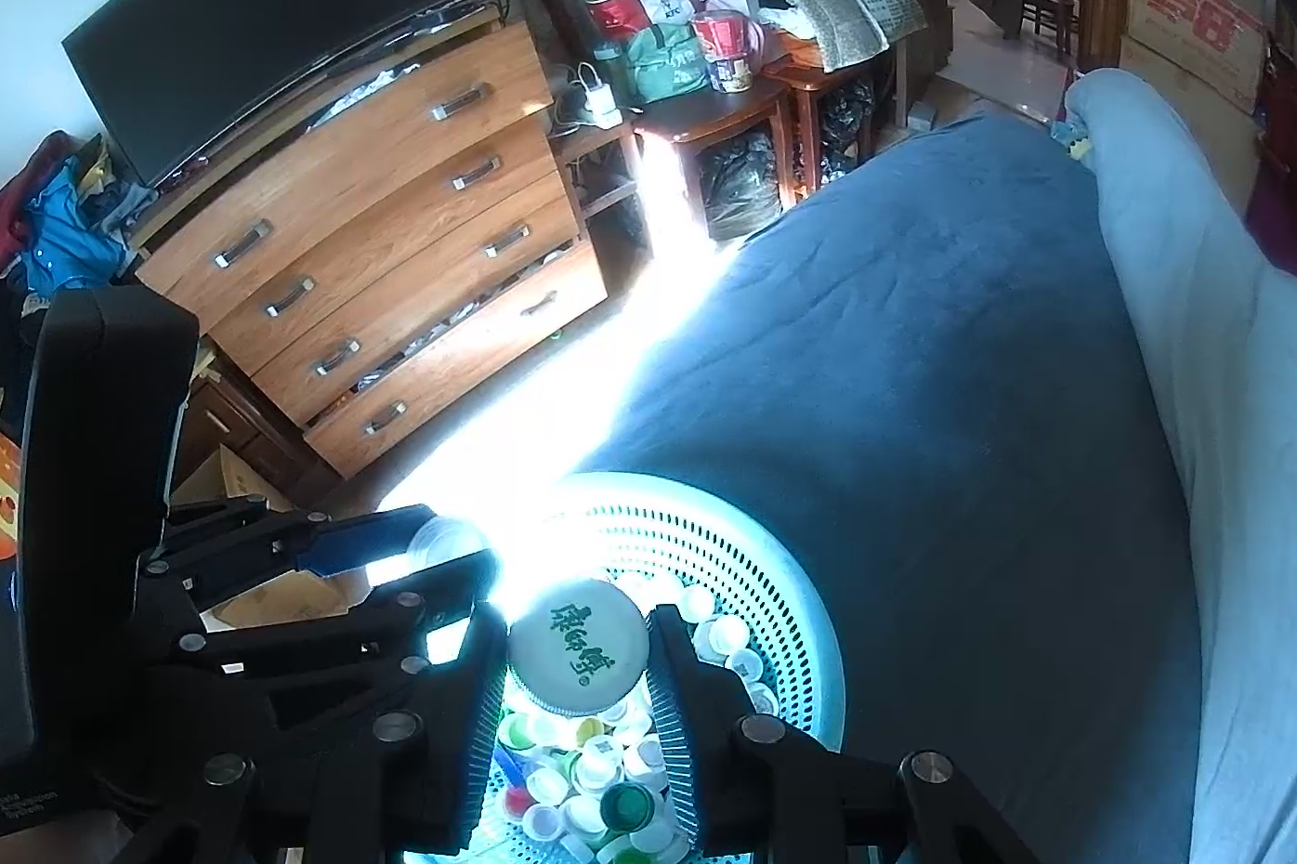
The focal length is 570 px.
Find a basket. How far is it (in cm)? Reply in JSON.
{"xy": [611, 523], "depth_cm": 45.8}
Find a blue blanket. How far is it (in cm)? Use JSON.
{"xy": [915, 372], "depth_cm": 51.4}
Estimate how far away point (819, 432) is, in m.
0.516
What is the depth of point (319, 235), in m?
0.811
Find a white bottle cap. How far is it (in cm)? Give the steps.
Position in the image: (580, 648)
Edges: (532, 695), (629, 599)
Span in the image = √((629 − 532)² + (695 − 599)²) = 136 px
Actual span ≈ 2.8 cm
Depth = focal length × actual span ÷ span in the image = 570 × 2.8 ÷ 136 = 11.7 cm
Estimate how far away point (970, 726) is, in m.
0.341
